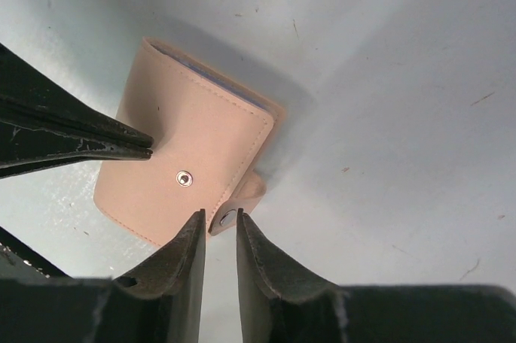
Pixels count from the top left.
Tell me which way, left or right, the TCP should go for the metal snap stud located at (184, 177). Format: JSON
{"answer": "left"}

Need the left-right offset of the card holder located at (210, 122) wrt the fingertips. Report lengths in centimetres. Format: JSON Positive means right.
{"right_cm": -0.4}

